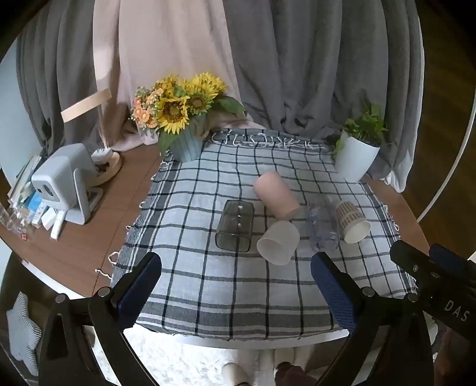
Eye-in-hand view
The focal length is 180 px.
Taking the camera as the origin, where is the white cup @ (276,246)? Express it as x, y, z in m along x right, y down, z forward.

(0.069, 0.075, 0.298)

